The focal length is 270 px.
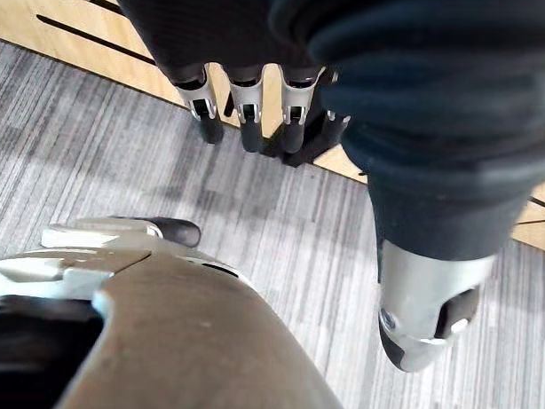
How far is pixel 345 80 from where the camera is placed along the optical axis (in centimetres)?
6.4

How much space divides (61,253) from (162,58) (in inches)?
5.17

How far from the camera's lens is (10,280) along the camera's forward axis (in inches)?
5.18

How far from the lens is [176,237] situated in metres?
0.613

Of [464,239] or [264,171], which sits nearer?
[464,239]

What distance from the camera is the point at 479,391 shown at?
788mm

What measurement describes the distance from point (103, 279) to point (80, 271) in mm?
14

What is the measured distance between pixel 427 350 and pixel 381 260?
40 millimetres

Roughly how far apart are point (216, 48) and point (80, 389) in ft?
0.350

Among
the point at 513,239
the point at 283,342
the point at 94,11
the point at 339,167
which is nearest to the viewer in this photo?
the point at 283,342

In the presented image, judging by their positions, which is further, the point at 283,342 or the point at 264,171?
the point at 264,171

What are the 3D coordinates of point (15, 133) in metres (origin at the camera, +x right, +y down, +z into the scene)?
(-0.552, -0.152, 0.592)

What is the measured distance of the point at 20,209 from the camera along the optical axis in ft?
1.862

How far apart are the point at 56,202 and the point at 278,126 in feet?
1.645

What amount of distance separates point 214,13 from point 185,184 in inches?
24.49

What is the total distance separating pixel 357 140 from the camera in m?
0.073

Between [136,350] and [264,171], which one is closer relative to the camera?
[136,350]

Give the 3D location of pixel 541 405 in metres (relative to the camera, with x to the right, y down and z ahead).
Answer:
(0.908, 0.678, 0.840)

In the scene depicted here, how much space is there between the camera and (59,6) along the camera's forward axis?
43.1 cm

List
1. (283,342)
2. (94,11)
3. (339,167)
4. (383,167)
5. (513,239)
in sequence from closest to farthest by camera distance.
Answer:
(383,167) < (283,342) < (94,11) < (339,167) < (513,239)

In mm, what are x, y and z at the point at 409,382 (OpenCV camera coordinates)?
(386, 503, 732)

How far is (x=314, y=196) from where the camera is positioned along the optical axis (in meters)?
0.756

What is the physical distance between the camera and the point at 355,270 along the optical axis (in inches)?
29.48
